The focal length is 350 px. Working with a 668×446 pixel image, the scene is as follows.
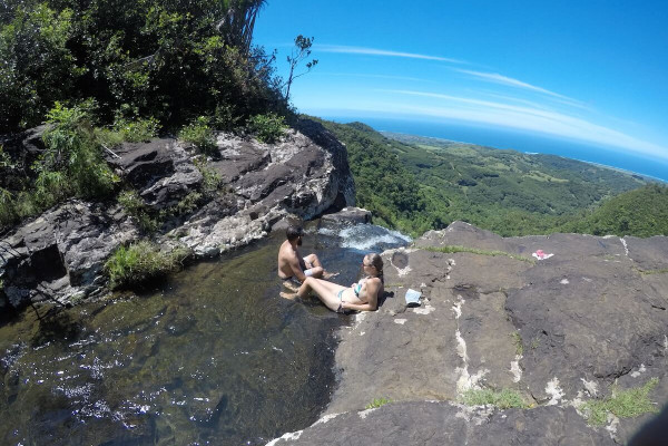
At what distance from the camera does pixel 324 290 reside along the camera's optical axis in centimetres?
804

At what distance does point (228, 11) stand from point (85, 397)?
2027 cm

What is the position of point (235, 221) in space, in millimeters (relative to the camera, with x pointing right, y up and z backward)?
(-3348, 57, -11844)

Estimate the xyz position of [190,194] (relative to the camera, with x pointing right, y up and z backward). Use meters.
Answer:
(-4.67, 0.93, -11.38)

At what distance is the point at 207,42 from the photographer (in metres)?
15.3

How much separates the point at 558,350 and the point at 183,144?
12.8m

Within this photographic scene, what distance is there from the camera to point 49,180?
952 cm

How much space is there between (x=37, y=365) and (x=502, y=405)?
7.48 m

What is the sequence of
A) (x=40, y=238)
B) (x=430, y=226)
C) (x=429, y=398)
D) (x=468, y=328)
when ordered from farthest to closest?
1. (x=430, y=226)
2. (x=40, y=238)
3. (x=468, y=328)
4. (x=429, y=398)

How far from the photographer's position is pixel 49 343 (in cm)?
658

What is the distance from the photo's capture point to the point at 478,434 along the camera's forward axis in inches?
149

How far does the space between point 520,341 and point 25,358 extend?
28.5ft

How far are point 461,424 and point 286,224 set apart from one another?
31.4ft

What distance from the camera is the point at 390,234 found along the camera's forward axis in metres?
13.9

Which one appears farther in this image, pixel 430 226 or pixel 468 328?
pixel 430 226

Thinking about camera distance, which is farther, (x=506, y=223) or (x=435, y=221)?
(x=506, y=223)

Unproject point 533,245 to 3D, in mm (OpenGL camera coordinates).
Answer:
(5639, -644, -9836)

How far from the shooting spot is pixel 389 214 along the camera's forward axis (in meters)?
33.8

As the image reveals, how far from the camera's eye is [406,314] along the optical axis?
7109mm

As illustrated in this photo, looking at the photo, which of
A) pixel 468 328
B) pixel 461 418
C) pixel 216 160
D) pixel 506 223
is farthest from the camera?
pixel 506 223

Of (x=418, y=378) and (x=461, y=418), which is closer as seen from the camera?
(x=461, y=418)

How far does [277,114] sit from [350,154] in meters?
33.3

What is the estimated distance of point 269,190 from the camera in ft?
44.8
